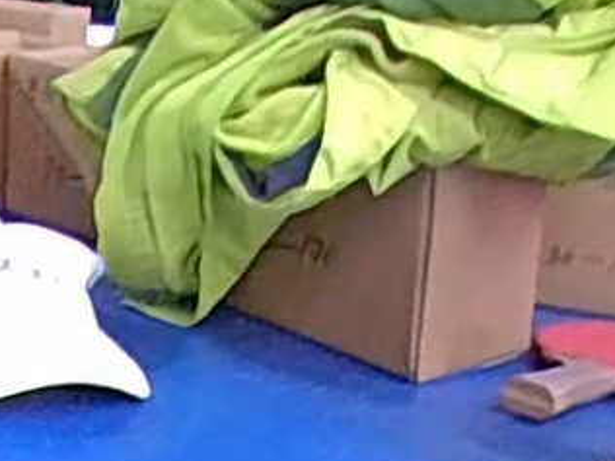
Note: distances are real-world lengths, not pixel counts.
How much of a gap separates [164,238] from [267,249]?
0.260 ft

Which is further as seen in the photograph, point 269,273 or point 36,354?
point 269,273

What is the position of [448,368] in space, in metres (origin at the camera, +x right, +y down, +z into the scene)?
(0.084, 0.082, 0.758)

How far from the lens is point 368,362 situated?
0.784 metres

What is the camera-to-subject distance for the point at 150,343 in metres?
0.766

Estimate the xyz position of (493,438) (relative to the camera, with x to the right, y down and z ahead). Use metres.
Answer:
(0.100, 0.112, 0.688)

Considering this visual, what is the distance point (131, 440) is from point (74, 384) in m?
0.061

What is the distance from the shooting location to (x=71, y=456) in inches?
23.60

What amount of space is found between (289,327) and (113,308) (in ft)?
0.376

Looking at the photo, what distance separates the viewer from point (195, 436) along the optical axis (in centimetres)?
64.2

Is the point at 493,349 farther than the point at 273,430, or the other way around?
the point at 493,349

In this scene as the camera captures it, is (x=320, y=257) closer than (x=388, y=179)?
No

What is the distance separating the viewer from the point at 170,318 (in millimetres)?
825

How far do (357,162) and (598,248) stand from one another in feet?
1.088

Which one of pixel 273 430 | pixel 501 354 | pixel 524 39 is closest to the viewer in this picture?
pixel 273 430

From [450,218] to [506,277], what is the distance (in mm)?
78

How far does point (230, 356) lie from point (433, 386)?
4.88 inches

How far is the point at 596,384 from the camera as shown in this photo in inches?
29.90

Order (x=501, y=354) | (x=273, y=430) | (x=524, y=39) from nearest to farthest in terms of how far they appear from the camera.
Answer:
(x=273, y=430), (x=524, y=39), (x=501, y=354)

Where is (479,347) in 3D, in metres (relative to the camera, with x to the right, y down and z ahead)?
(0.105, 0.071, 0.776)

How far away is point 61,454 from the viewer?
23.59 inches

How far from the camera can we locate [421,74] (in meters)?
0.687

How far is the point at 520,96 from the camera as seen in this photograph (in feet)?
2.229
